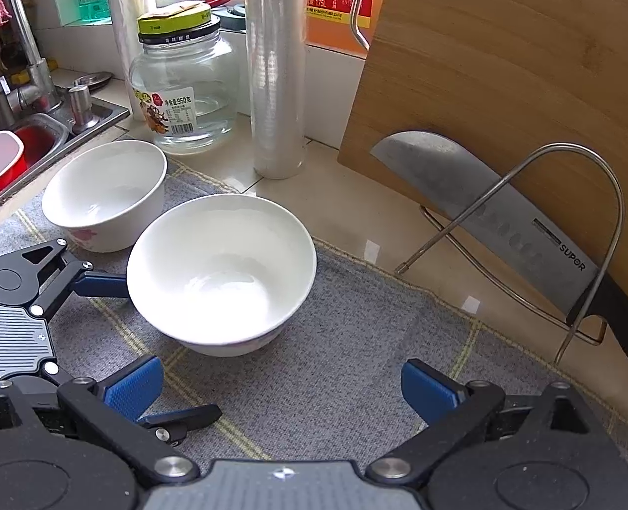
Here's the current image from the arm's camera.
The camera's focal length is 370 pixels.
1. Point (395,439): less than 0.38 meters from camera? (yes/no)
Yes
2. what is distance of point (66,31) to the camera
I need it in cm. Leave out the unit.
51
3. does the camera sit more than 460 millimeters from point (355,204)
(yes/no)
No
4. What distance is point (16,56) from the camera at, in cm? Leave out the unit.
55
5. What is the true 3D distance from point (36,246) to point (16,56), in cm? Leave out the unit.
77
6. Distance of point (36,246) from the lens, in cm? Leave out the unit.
19
